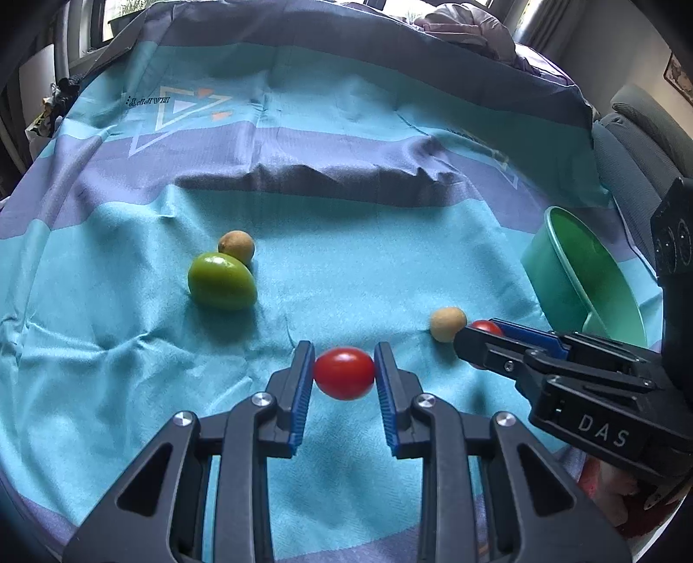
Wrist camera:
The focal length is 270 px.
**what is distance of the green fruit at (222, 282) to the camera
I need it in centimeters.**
~13.9 centimeters

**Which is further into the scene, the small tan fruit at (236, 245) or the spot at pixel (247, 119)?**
The spot at pixel (247, 119)

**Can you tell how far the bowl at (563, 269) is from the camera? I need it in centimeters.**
~15.7 centimeters

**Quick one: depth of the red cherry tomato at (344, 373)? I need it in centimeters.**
~10.8 centimeters

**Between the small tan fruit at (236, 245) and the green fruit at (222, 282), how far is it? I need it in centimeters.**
~3.2 centimeters

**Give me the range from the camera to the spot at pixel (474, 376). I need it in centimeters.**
~16.5 centimeters

